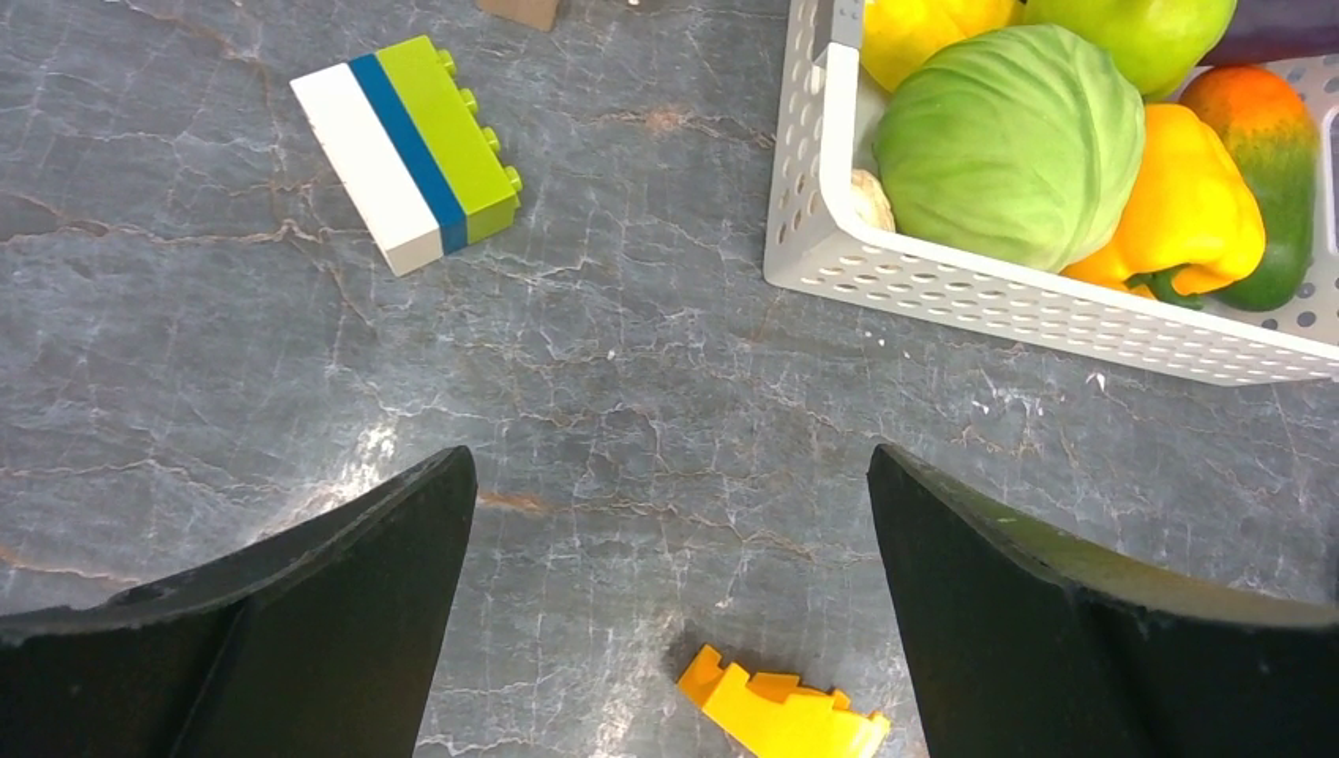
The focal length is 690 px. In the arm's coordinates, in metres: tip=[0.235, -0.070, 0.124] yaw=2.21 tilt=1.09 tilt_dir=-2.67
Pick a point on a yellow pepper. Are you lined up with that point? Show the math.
Yellow pepper: at (1183, 248)
Spot straight below the gripper: (584, 484)
Error right in the image ≈ 0.224 m
Error up in the image ≈ 0.089 m
Image right, in the arm's axes = (cos(yaw), sin(yaw)) = (cos(2.21), sin(2.21)) = (-0.597, 0.803)
Image up, in the arm's axes = (-sin(yaw), cos(yaw)) = (-0.803, -0.597)
Move = error right * image right + error up * image up = 0.224 * (-0.597, 0.803) + 0.089 * (-0.803, -0.597) = (-0.205, 0.127) m
Goal = tip + move = (0.235, -0.070) + (-0.205, 0.127) = (0.030, 0.057) m
Length of the move = sqrt((-0.205)^2 + 0.127^2) = 0.241 m
Lined up (within 0.02 m)? 0.241 >= 0.02, so no
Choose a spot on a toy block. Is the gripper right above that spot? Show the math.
Toy block: at (360, 150)
Spot straight below the gripper: (584, 484)
Error right in the image ≈ -0.080 m
Error up in the image ≈ 0.107 m
Image right, in the arm's axes = (cos(yaw), sin(yaw)) = (cos(2.21), sin(2.21)) = (-0.597, 0.803)
Image up, in the arm's axes = (-sin(yaw), cos(yaw)) = (-0.803, -0.597)
Move = error right * image right + error up * image up = -0.080 * (-0.597, 0.803) + 0.107 * (-0.803, -0.597) = (-0.038, -0.128) m
Goal = tip + move = (0.235, -0.070) + (-0.038, -0.128) = (0.197, -0.198) m
Length of the move = sqrt((-0.038)^2 + (-0.128)^2) = 0.134 m
Lined up (within 0.02 m)? 0.134 >= 0.02, so no
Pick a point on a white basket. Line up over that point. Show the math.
White basket: at (834, 259)
Spot straight below the gripper: (584, 484)
Error right in the image ≈ 0.079 m
Error up in the image ≈ 0.076 m
Image right, in the arm's axes = (cos(yaw), sin(yaw)) = (cos(2.21), sin(2.21)) = (-0.597, 0.803)
Image up, in the arm's axes = (-sin(yaw), cos(yaw)) = (-0.803, -0.597)
Move = error right * image right + error up * image up = 0.079 * (-0.597, 0.803) + 0.076 * (-0.803, -0.597) = (-0.108, 0.018) m
Goal = tip + move = (0.235, -0.070) + (-0.108, 0.018) = (0.127, -0.052) m
Length of the move = sqrt((-0.108)^2 + 0.018^2) = 0.109 m
Lined up to begin with (within 0.02 m)? 0.109 >= 0.02, so no
